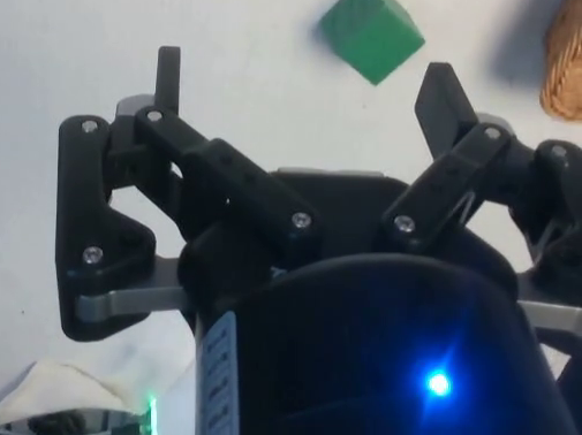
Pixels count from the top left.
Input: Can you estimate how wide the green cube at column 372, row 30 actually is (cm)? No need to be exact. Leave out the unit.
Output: 7
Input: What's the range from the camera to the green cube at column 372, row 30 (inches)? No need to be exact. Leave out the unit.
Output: 20
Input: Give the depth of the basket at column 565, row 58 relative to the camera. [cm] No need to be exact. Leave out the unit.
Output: 52
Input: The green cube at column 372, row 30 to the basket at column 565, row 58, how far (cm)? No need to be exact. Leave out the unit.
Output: 15
